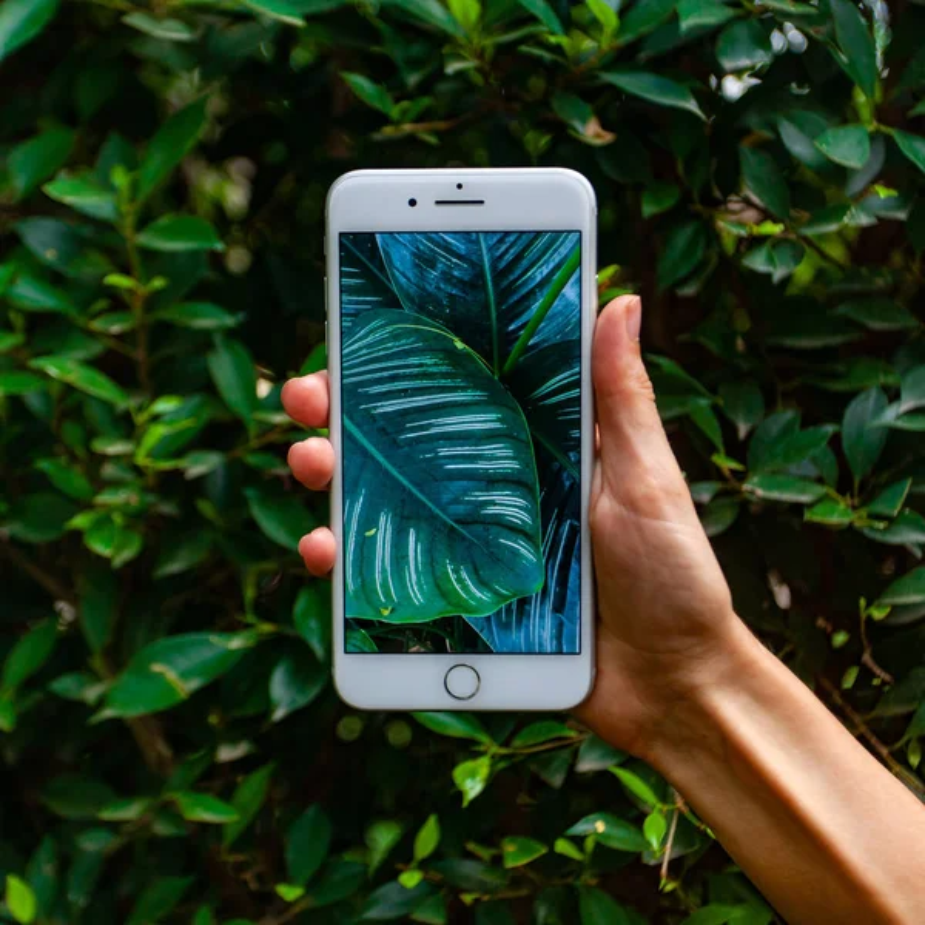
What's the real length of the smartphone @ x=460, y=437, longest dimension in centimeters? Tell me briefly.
Looks like 15.6 centimeters.
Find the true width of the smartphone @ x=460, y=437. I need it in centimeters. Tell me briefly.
It measures about 7.6 centimeters.
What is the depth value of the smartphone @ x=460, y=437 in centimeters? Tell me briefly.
The camera is 50.8 centimeters from the smartphone @ x=460, y=437.
